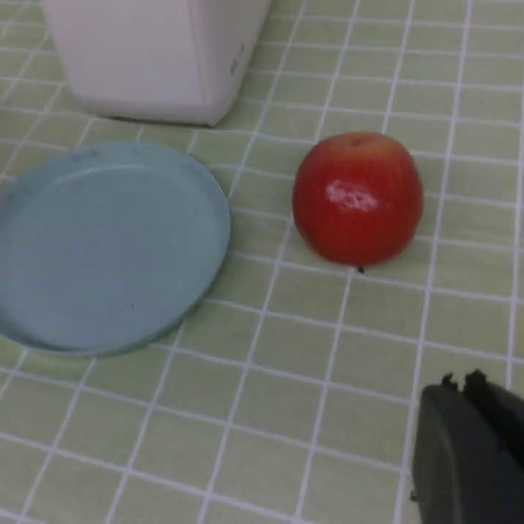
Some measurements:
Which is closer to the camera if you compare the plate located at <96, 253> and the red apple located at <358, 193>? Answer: the red apple
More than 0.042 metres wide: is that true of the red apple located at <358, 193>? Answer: yes
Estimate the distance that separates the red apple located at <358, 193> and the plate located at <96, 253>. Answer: about 19.2 centimetres
